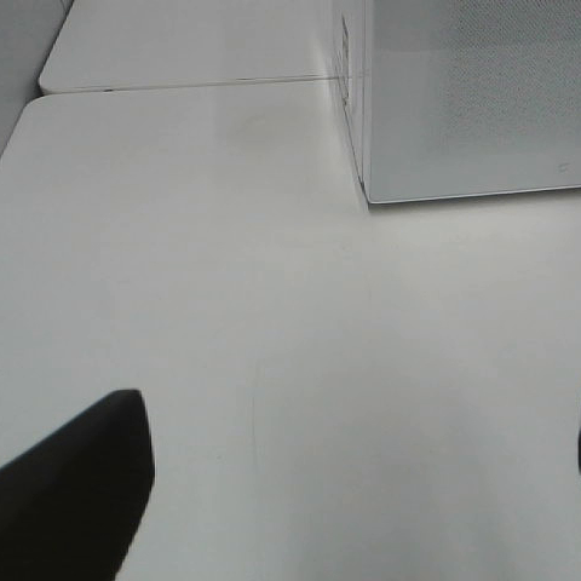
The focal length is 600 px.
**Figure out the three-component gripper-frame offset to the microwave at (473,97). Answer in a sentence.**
My fingers reach the microwave once I move 94 mm to the right, 29 mm up and 375 mm forward.

